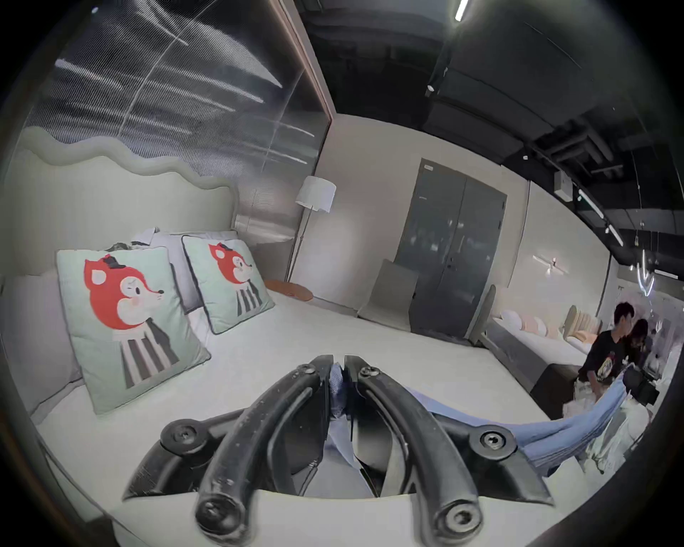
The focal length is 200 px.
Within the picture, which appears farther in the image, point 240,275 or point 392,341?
point 392,341

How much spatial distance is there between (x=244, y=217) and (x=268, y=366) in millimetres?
1267

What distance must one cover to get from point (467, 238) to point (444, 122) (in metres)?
1.61

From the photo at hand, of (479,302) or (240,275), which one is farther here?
(479,302)

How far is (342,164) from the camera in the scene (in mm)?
2533

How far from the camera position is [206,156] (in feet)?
2.81

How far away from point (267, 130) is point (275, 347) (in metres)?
1.60

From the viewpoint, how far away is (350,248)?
2.68 metres

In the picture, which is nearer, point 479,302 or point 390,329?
point 390,329

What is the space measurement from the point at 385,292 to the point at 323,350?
1.17 meters

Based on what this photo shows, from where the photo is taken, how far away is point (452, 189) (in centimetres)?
237.4

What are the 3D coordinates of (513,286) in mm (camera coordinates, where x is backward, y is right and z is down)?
(-2410, 2644, 200)

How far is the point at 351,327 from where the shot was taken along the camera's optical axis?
105.2cm

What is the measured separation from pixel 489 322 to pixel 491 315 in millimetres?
100

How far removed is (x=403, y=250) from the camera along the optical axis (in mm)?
2606

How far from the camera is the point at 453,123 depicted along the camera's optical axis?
1840 mm

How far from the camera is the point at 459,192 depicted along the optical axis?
236.7 cm

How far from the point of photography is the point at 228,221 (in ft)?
3.83

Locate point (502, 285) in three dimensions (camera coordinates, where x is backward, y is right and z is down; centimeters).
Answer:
(-244.7, 243.0, 17.9)

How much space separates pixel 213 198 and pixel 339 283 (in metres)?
2.01

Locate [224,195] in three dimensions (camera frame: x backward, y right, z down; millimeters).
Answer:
(-1075, -738, -489)

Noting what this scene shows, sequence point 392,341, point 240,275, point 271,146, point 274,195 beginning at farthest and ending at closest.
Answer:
point 274,195 > point 271,146 > point 392,341 > point 240,275

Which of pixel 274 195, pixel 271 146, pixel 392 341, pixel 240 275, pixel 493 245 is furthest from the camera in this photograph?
pixel 493 245
